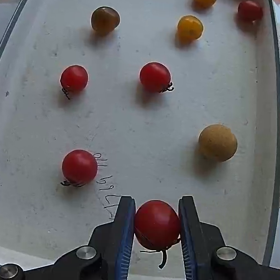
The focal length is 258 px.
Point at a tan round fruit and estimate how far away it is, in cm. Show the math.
Pixel: (217, 142)
Edge pixels: (198, 137), (237, 148)
Span in pixels = √((237 − 198)² + (148 − 137)²) = 41 px
Real span ≈ 2.8 cm
Distance from the camera = focal length × real span / span in pixels = 258 × 2.8 / 41 = 17.6 cm
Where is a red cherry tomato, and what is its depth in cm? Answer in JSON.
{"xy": [157, 223], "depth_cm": 10.9}
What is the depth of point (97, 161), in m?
0.175
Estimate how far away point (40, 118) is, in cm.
17.5
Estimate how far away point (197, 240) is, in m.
0.087
